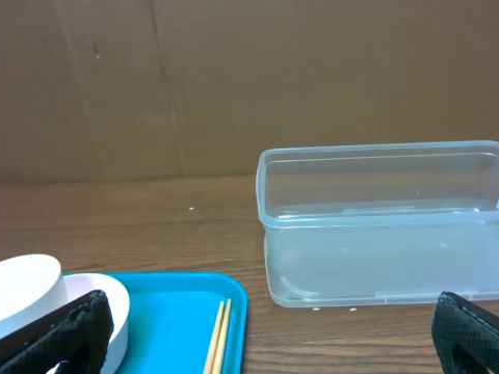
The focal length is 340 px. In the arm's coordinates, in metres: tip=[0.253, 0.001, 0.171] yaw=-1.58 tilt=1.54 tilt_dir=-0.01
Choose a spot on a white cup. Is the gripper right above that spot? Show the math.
White cup: at (8, 294)
Where the gripper would land: below the image
Gap right in the image ≈ -0.193 m
Gap up in the image ≈ 0.110 m
Image right, in the arm's axes = (cos(yaw), sin(yaw)) = (cos(-1.58), sin(-1.58)) = (-0.009, -1.000)
Image up, in the arm's axes = (-sin(yaw), cos(yaw)) = (1.000, -0.009)
Move = gap right · image right + gap up · image up = -0.193 · (-0.009, -1.000) + 0.110 · (1.000, -0.009) = (0.112, 0.192) m
Goal = tip + move = (0.253, 0.001) + (0.112, 0.192) = (0.365, 0.193) m
Distance to move = √(0.112² + 0.192²) = 0.222 m
Lined up (within 0.02 m)? 0.222 ≥ 0.02, so no
